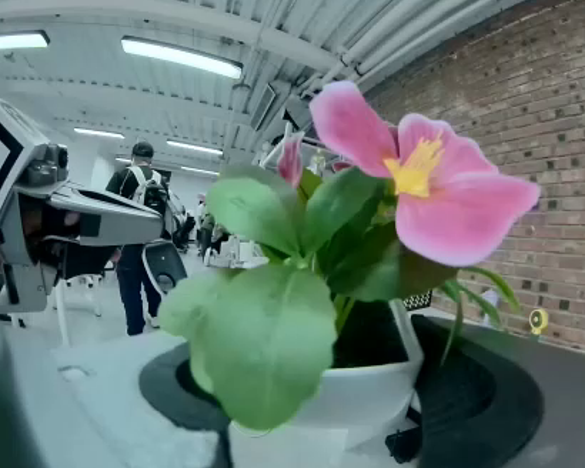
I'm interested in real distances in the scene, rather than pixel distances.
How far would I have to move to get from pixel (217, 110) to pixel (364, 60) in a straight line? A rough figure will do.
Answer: It comes to 2.7 m.
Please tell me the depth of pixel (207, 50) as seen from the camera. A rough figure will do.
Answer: Estimated at 1.9 m.
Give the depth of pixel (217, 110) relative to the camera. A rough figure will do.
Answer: Roughly 3.3 m from the viewpoint.
